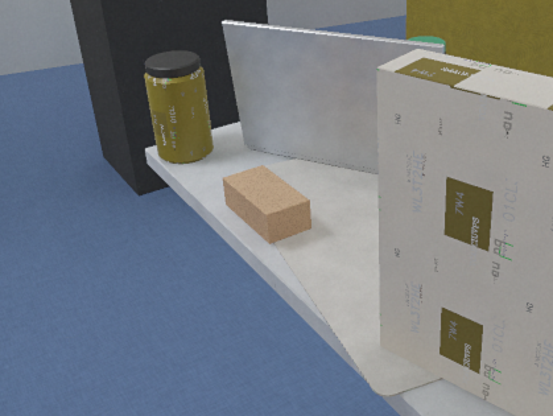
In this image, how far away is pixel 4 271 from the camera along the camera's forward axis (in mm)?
2379

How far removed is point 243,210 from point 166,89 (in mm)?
220

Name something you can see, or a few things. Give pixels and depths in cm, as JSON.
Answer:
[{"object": "box", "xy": [267, 204], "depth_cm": 88.5}, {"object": "jar", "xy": [178, 106], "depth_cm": 103.9}, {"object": "laptop", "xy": [310, 90], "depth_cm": 98.7}]

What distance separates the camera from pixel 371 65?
3.009 ft

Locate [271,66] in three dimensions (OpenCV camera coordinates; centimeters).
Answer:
(-0.7, -18.5, 99.9)

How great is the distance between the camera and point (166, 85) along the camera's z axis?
3.358ft

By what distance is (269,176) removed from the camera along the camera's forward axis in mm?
944

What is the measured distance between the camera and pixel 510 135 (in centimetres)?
51.5

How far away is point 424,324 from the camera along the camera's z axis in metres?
0.656

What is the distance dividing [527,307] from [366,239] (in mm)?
324

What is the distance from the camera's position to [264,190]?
2.995 ft

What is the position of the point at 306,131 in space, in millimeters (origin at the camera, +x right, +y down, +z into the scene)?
(41, -104, 1031)

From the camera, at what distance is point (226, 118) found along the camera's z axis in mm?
2775

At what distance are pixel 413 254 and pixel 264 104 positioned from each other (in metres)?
0.469

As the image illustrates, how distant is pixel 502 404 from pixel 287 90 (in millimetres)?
527
